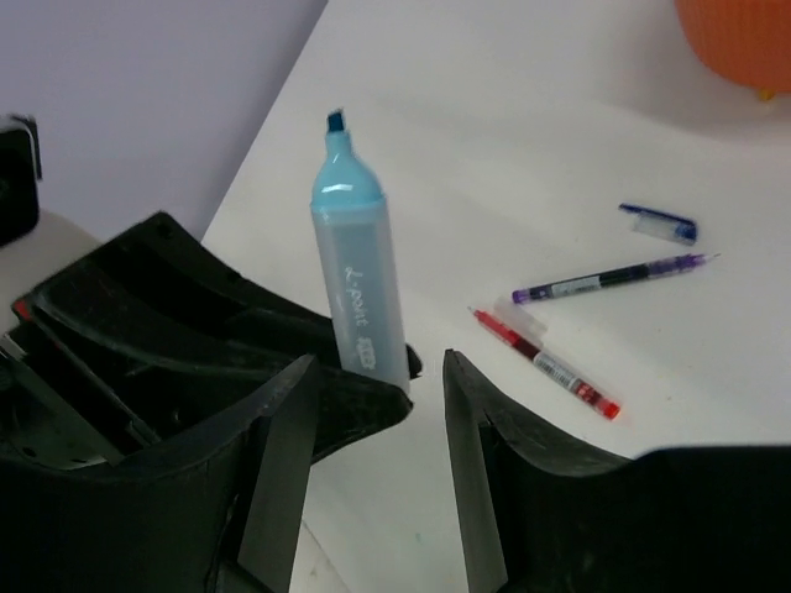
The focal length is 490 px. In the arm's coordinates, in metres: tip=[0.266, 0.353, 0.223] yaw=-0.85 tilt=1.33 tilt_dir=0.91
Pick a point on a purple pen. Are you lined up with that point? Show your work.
Purple pen: at (660, 268)
Going straight down, the gripper lands at: (583, 429)
Offset right in the image ≈ 0.061 m
Offset up in the image ≈ 0.085 m
Image right, in the arm's axes = (cos(yaw), sin(yaw)) = (cos(-0.85), sin(-0.85)) = (0.660, -0.751)
Image up, in the arm's axes = (-sin(yaw), cos(yaw)) = (0.751, 0.660)
Move = offset right × image right + offset up × image up = 0.061 × (0.660, -0.751) + 0.085 × (0.751, 0.660) = (0.104, 0.010) m
Target = tip + move = (0.266, 0.353) + (0.104, 0.010) = (0.370, 0.363) m
Distance to move = √(0.104² + 0.010²) = 0.104 m
Lined up (within 0.02 m)? 0.104 ≥ 0.02, so no
